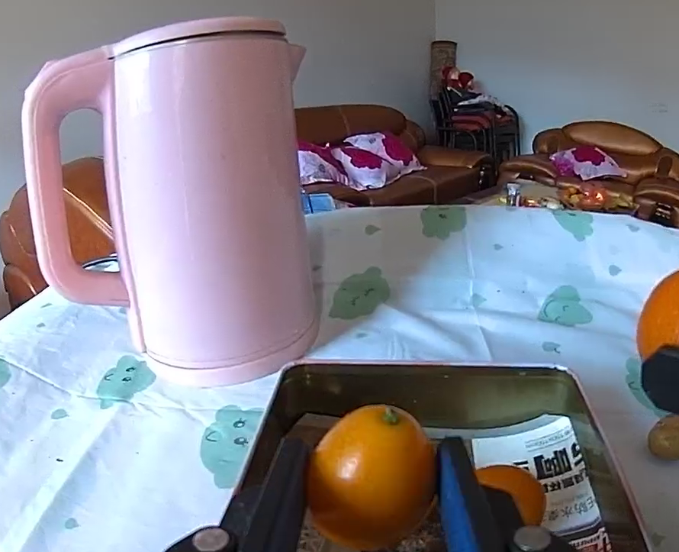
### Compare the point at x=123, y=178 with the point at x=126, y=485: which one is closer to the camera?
Should be the point at x=126, y=485.

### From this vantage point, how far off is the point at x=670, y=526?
I'd say 0.156 m.

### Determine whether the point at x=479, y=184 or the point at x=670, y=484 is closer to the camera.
Should be the point at x=670, y=484.

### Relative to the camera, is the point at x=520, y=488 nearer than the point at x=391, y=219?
Yes

